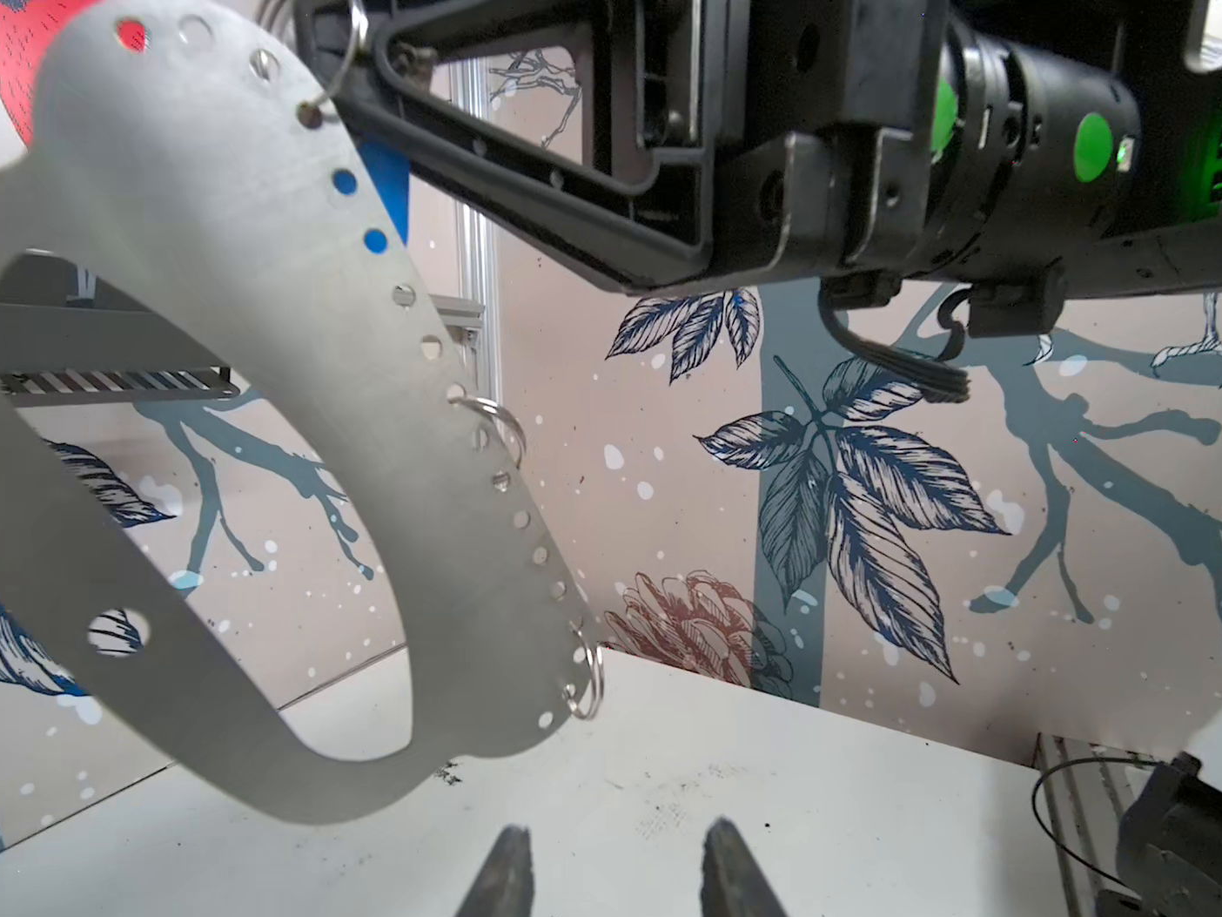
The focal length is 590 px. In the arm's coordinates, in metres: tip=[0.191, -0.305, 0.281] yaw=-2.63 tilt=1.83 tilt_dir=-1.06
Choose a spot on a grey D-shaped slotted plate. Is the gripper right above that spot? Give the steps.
Grey D-shaped slotted plate: pixel (190, 227)
Going straight down, the gripper lands: below the image
Error right in the image ≈ -0.072 m
Error up in the image ≈ 0.028 m
Image right, in the arm's axes = (cos(yaw), sin(yaw)) = (cos(-2.63), sin(-2.63)) = (-0.872, -0.490)
Image up, in the arm's axes = (-sin(yaw), cos(yaw)) = (0.490, -0.872)
Move = error right × image right + error up × image up = -0.072 × (-0.872, -0.490) + 0.028 × (0.490, -0.872) = (0.077, 0.011) m
Target = tip + move = (0.191, -0.305) + (0.077, 0.011) = (0.268, -0.294) m
Length of the move = √(0.077² + 0.011²) = 0.078 m
Lined up (within 0.02 m)? 0.078 ≥ 0.02, so no
